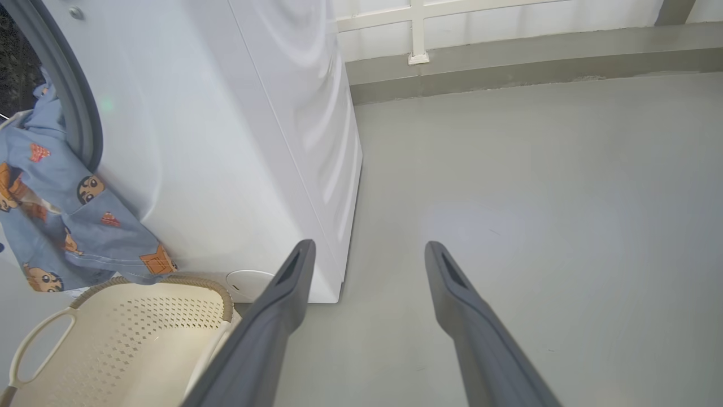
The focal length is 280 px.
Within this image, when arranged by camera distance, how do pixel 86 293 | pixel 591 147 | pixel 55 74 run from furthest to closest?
pixel 591 147 → pixel 86 293 → pixel 55 74

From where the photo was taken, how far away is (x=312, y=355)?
1.284 feet

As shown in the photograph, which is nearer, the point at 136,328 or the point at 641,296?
the point at 641,296

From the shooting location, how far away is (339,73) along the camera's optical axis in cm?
50.1

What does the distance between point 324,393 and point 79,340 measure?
14.29 inches

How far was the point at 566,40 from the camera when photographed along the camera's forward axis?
0.871 m

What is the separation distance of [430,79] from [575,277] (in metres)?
0.669

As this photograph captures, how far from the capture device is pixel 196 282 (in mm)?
361

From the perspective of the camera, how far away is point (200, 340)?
1.444ft

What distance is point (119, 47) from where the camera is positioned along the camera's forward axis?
0.188 m

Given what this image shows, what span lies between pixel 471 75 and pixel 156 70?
852mm

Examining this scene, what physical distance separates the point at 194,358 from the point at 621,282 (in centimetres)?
64.9

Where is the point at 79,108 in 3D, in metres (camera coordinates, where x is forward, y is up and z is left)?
(0.233, 0.084, 0.249)

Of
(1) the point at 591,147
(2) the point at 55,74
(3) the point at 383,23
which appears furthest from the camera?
(3) the point at 383,23

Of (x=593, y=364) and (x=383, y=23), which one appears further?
(x=383, y=23)

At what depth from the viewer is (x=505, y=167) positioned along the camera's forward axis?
0.596 meters

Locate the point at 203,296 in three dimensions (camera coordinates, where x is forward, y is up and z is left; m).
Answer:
(0.383, -0.131, 0.220)

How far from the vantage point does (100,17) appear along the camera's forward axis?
6.99 inches

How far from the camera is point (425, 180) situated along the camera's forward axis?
61.5cm

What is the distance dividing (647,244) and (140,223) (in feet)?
2.330

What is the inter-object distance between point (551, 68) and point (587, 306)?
73.6 cm

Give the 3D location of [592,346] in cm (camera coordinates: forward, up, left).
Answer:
(33.1, -17.9, -29.0)

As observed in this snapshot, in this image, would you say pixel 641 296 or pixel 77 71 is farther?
pixel 641 296
